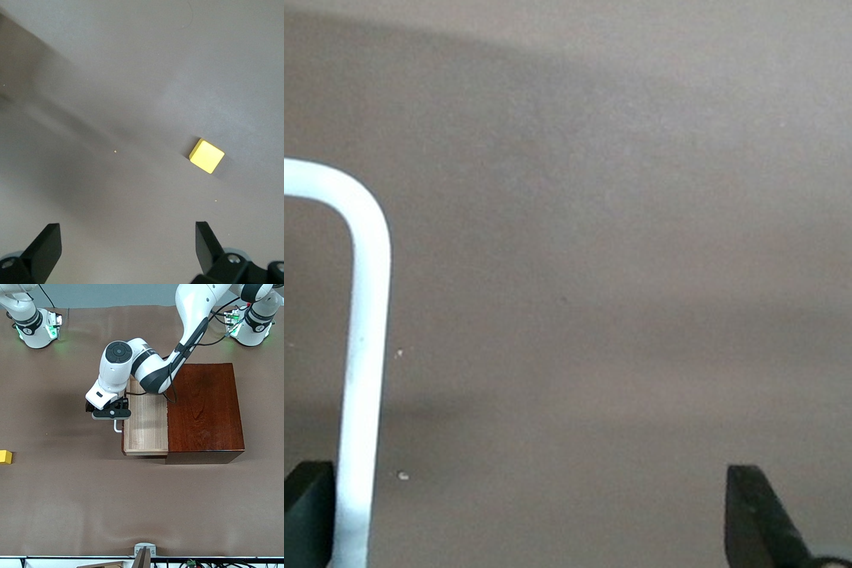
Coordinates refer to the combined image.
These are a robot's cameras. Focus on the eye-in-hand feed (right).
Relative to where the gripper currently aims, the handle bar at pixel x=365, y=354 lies 30 millimeters to the left and 47 millimeters up.
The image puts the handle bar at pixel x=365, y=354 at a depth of 127 millimeters.
